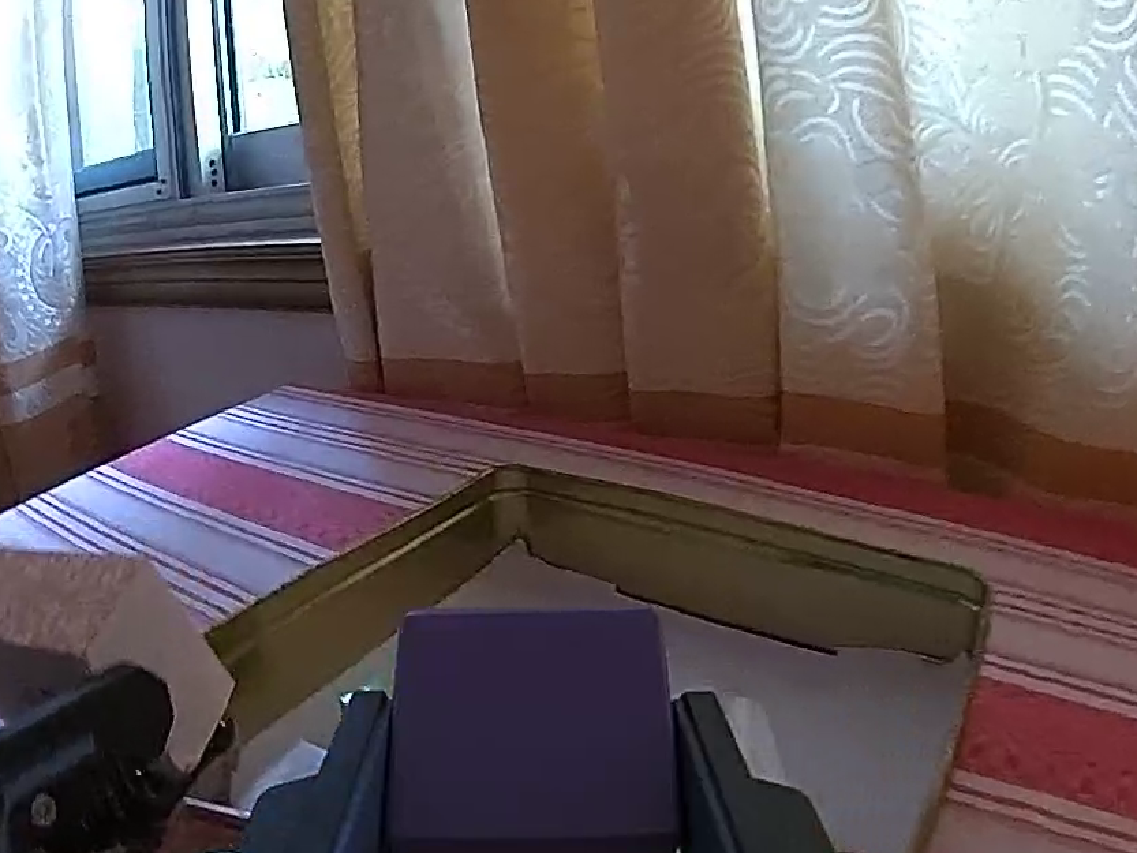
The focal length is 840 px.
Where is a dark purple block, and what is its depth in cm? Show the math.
Pixel: (528, 755)
Endpoints: (392, 749), (673, 745)
Size in pixels = √((673 − 392)² + (749 − 745)²) = 281 px
Physical size ≈ 3.8 cm
Distance = focal length × physical size ÷ size in pixels = 840 × 3.8 ÷ 281 = 11.4 cm
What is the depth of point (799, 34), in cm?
33.2
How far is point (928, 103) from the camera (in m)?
0.37
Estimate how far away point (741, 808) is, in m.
0.09
